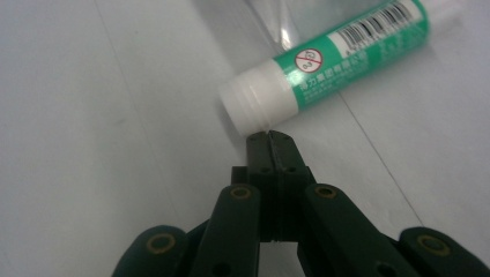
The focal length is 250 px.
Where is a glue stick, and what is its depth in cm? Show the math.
Pixel: (281, 87)
Edge pixels: (329, 30), (354, 79)
Size in pixels = sqrt((354 - 329)^2 + (79 - 30)^2) = 55 px
Physical size ≈ 2.4 cm
Distance from the camera = focal length * physical size / size in pixels = 250 * 2.4 / 55 = 10.9 cm
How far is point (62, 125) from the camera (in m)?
0.134
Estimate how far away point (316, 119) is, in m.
0.114
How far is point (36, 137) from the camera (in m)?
0.135
